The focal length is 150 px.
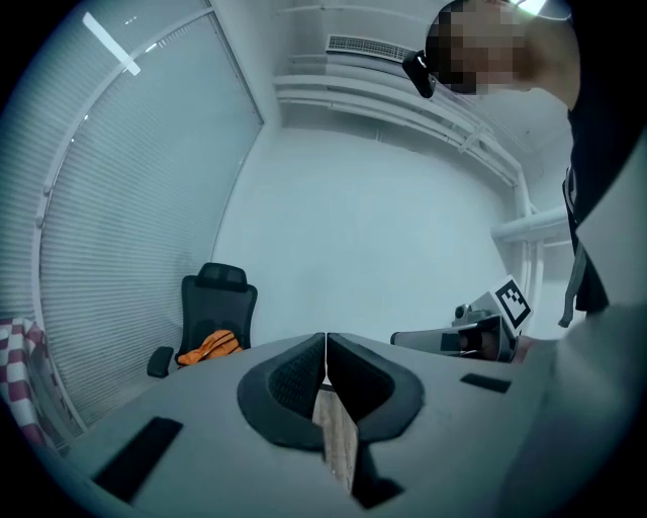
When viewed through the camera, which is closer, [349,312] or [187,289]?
[187,289]

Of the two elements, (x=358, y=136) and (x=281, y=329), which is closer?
(x=281, y=329)

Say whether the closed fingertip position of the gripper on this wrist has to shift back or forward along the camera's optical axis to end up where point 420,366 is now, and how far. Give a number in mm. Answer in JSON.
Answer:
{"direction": "back", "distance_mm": 58}

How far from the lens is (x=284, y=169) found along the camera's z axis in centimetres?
135.9

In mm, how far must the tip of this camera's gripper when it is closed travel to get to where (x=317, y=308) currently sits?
1138

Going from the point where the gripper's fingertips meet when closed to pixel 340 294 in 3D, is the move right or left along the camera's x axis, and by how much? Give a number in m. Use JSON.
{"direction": "right", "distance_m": 0.119}

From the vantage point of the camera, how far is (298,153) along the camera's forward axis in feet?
4.54

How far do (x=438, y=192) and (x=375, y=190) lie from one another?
2.370 feet

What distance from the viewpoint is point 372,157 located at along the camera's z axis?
4.492 ft

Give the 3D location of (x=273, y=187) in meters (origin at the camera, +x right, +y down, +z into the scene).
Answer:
(-0.482, -0.664, 1.332)

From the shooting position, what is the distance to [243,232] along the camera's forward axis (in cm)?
127.1

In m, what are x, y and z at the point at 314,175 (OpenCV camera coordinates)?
(-0.090, -0.781, 1.345)

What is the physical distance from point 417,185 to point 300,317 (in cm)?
166.5

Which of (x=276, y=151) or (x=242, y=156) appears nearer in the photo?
(x=242, y=156)

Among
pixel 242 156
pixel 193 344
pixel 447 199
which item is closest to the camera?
pixel 193 344

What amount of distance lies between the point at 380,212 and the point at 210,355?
5.210ft

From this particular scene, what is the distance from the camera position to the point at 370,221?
128.1 cm

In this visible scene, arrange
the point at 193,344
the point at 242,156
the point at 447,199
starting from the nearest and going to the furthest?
the point at 193,344, the point at 242,156, the point at 447,199

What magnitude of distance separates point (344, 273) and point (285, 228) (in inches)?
24.75

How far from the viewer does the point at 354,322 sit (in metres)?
1.17

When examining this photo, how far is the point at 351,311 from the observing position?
1185mm

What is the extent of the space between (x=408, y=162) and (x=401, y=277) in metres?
1.23

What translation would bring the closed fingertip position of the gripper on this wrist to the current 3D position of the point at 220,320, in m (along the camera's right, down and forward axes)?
(-0.690, 0.359, 0.744)

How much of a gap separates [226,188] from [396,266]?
1.55 metres

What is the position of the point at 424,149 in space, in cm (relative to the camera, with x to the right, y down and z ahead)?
(117.7, -128.5, 139.0)

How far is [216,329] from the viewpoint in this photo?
2.661 ft

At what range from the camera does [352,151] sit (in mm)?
1379
